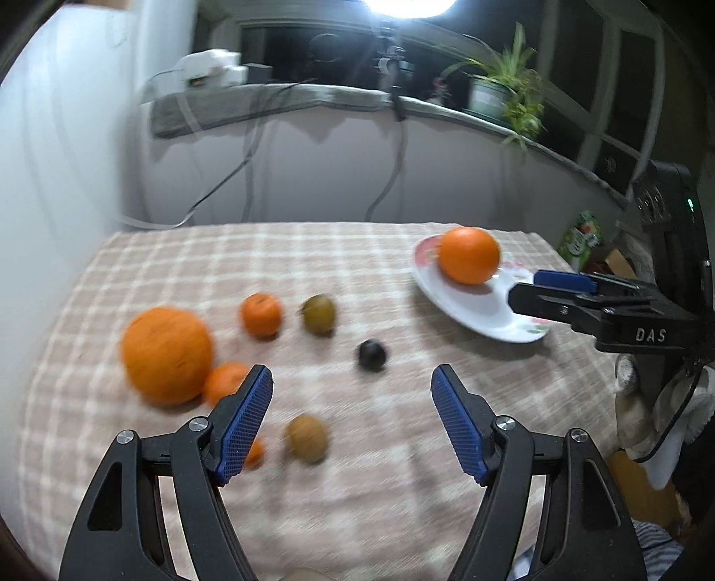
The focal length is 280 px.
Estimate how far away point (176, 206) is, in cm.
44.9
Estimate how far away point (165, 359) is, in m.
0.140
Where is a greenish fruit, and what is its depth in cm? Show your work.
Location: (320, 314)
Edges: (317, 294), (320, 336)
Size in the image = √((320 − 317)² + (336 − 294)²) = 42 px
Real size ≈ 3.5 cm
Distance from the camera = focal length × real size / size in the image = 280 × 3.5 / 42 = 23.3 cm
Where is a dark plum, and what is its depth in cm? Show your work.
Location: (372, 355)
Edges: (372, 338), (372, 372)
Size in the image = 372 − 338 = 34 px
Real size ≈ 2.6 cm
Distance from the camera = focal length × real size / size in the image = 280 × 2.6 / 34 = 21.4 cm
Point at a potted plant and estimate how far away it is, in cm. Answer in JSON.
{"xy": [496, 94], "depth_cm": 43.9}
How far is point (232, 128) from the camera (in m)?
0.380
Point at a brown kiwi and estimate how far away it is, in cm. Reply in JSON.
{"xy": [307, 438], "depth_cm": 14.3}
